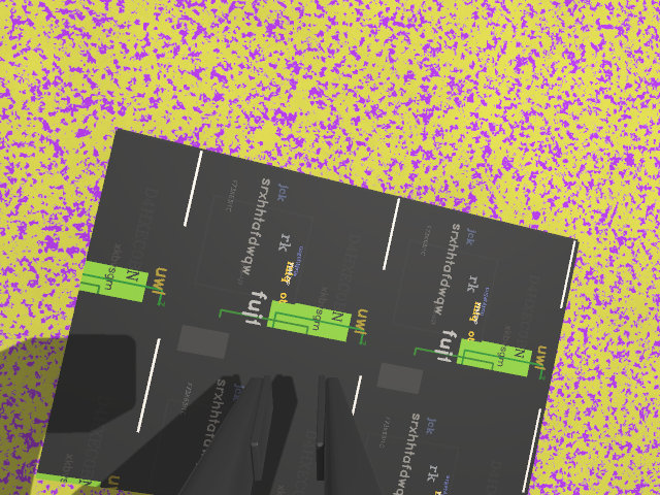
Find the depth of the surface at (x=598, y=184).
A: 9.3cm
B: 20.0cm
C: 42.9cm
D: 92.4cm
B
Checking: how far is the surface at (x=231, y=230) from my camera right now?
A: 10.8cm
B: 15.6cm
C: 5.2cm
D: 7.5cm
B
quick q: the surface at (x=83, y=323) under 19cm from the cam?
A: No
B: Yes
B
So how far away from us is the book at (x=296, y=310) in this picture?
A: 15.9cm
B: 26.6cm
A
